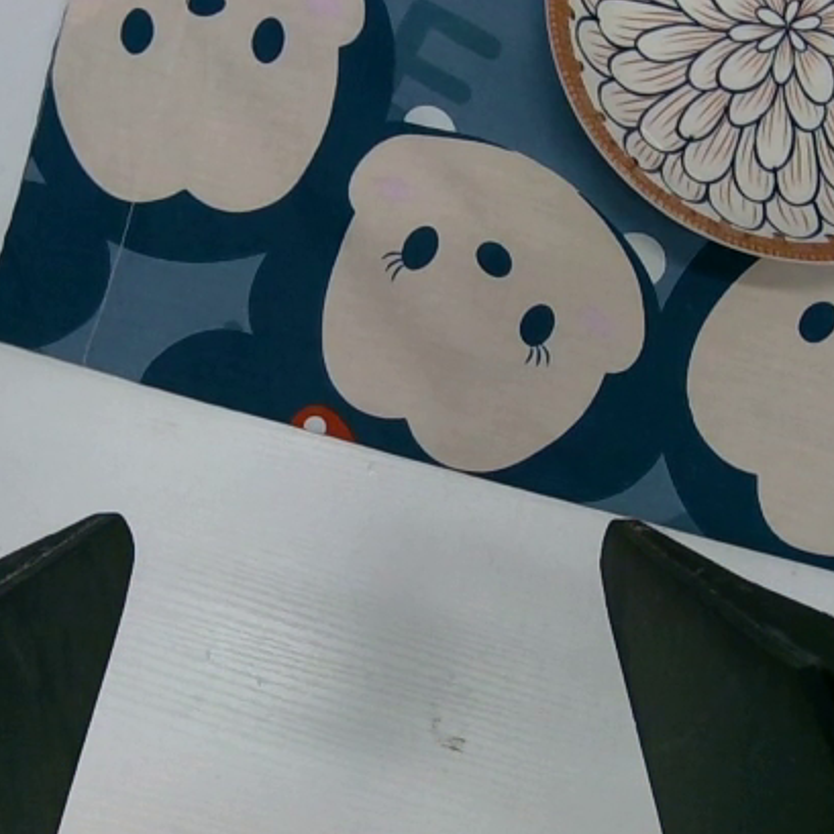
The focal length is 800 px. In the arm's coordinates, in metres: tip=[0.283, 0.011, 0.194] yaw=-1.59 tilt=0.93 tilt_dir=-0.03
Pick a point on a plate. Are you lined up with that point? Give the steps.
Plate: pixel (818, 100)
Spot straight below the gripper: (383, 503)
Gap right in the picture: about 0.177 m
Gap up in the picture: about 0.162 m
Picture right, in the arm's axes = (cos(yaw), sin(yaw)) = (cos(-1.59), sin(-1.59)) = (-0.019, -1.000)
Picture up, in the arm's axes = (-sin(yaw), cos(yaw)) = (1.000, -0.019)
Move = gap right * picture right + gap up * picture up = 0.177 * (-0.019, -1.000) + 0.162 * (1.000, -0.019) = (0.159, -0.180) m
New position = tip + move = (0.283, 0.011) + (0.159, -0.180) = (0.442, -0.169) m
Distance to move = sqrt(0.159^2 + (-0.180)^2) = 0.240 m
Lined up (within 0.02 m)? 0.240 >= 0.02, so no
